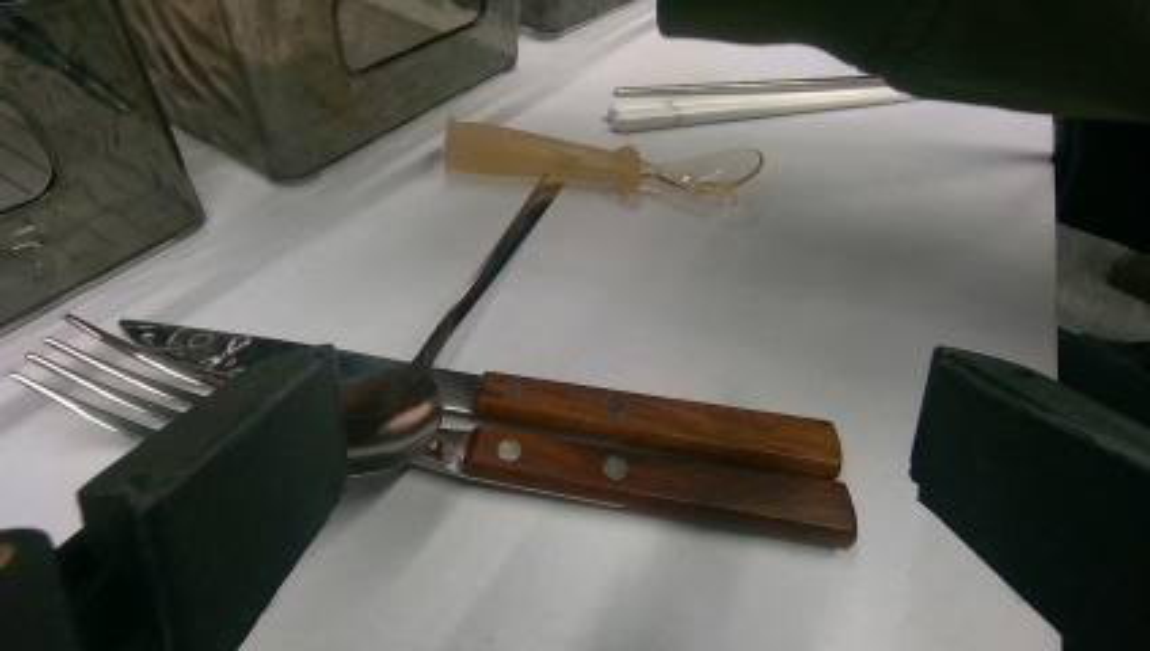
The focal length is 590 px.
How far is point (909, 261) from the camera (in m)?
0.237
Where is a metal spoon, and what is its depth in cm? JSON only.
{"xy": [394, 408], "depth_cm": 13.7}
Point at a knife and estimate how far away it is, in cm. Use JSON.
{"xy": [652, 419], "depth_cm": 15.6}
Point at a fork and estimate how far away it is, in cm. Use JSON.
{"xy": [120, 367], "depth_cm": 15.6}
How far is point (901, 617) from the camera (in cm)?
14.0
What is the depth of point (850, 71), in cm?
35.6
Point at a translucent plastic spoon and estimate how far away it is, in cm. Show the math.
Pixel: (598, 161)
Edges: (447, 146), (752, 177)
Size in pixels = √((752 − 447)² + (177 − 146)²) = 307 px
Physical size ≈ 13.3 cm
Depth = focal length × physical size ÷ size in pixels = 590 × 13.3 ÷ 307 = 25.6 cm
